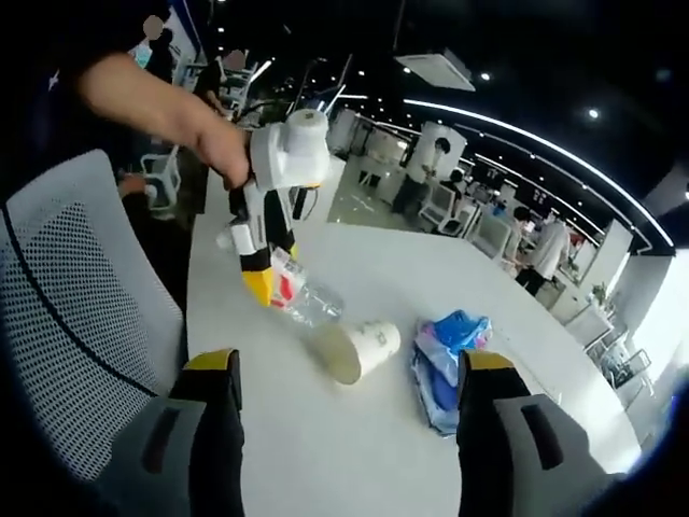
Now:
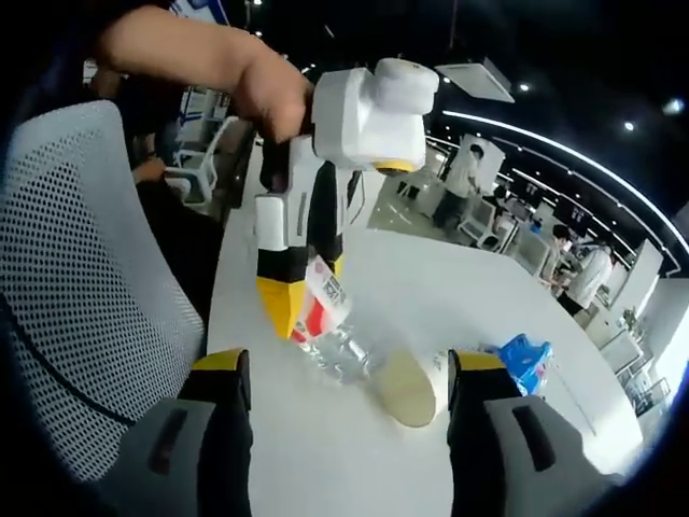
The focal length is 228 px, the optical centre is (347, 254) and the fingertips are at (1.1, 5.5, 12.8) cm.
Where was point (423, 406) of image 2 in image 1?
[352, 367]
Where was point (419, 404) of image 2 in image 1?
[349, 365]
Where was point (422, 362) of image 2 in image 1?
[349, 331]
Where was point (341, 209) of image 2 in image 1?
[287, 214]
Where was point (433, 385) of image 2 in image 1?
[357, 348]
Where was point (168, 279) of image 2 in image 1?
[154, 279]
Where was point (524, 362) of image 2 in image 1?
[463, 335]
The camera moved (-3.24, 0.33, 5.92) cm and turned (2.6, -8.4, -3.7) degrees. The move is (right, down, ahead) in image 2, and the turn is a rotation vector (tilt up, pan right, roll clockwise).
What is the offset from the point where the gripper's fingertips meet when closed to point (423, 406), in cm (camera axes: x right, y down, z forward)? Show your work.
Same point in image 1: (352, 367)
Lens distortion: too large to triangulate
Estimated depth: about 14.8 cm
Right of the camera: about 6.2 cm
Down from the camera: about 12.4 cm
Offset = (right, down, depth) - fingertips = (6.2, 12.4, 14.8) - (1.1, 5.5, 12.8) = (5.1, 6.9, 2.0) cm
Between the fingers? no
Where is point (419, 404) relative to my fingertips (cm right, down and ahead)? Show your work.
Same point in image 1: (349, 365)
Lens distortion: too large to triangulate
Estimated depth: about 15.2 cm
Right of the camera: about 5.9 cm
Down from the camera: about 12.4 cm
Offset = (right, down, depth) - fingertips = (5.9, 12.4, 15.2) - (1.1, 5.5, 12.8) = (4.8, 6.9, 2.4) cm
Between the fingers? no
